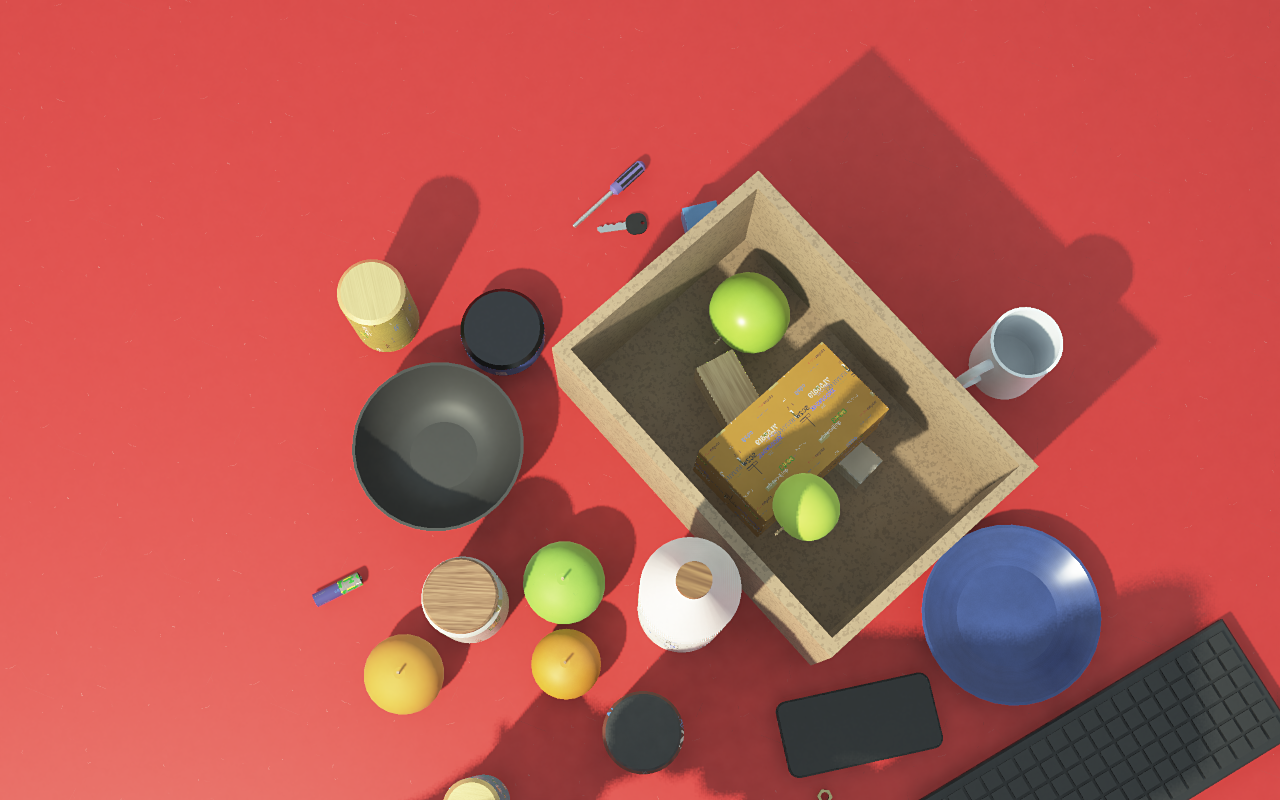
For the log: distance between the screwdriver at column 616, row 187 and point column 322, row 499? Roughly is fine.
Around 0.4 metres.
For the log: distance between the jar at column 465, row 600 and point column 637, row 392? Roughly is fine.
Around 0.3 metres.
For the log: distance between point column 505, row 520 and point column 821, row 651? Roughly is fine.
Around 0.4 metres.
For the log: distance between the plate at column 1011, row 615 and point column 726, row 452? Roughly is fine.
Around 0.3 metres.
